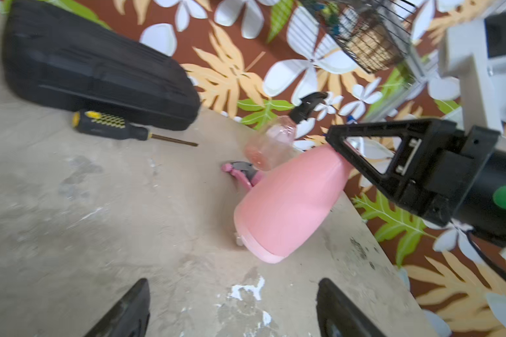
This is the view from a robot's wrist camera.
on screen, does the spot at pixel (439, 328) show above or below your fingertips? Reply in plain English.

The spot at pixel (439, 328) appears below the fingertips in the image.

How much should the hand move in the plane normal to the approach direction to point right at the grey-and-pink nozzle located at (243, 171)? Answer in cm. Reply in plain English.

The alignment correction needed for the grey-and-pink nozzle located at (243, 171) in the gripper's own frame is 1.6 cm right and 10.9 cm down.

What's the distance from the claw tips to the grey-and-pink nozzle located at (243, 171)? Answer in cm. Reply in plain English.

The Euclidean distance from the gripper fingertips to the grey-and-pink nozzle located at (243, 171) is 33.2 cm.

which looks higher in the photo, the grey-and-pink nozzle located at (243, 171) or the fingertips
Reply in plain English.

In the photo, the grey-and-pink nozzle located at (243, 171) appears higher than the fingertips.

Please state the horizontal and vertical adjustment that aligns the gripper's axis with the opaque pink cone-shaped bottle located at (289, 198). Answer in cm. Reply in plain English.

The sideways and vertical offset from the gripper's axis to the opaque pink cone-shaped bottle located at (289, 198) is 5.6 cm right and 4.0 cm down.

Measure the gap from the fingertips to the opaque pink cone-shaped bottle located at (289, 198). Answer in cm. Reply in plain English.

Measured from the fingertips, the opaque pink cone-shaped bottle located at (289, 198) is 14.3 cm away.

